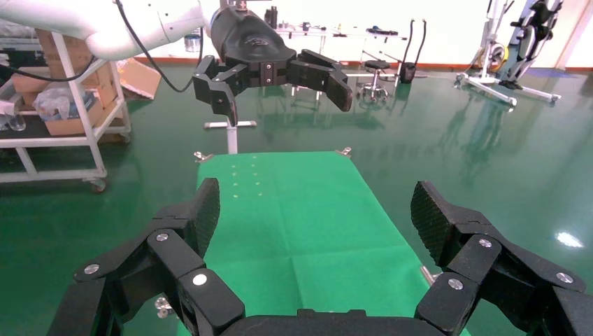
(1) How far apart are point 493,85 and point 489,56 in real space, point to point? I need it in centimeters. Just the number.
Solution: 39
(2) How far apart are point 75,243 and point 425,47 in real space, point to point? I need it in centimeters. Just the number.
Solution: 466
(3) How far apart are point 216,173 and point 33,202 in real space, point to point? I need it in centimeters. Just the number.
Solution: 141
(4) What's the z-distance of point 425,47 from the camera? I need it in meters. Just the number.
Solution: 4.39
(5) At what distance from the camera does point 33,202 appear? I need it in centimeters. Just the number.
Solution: 174
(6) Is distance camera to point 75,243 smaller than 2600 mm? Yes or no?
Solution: Yes
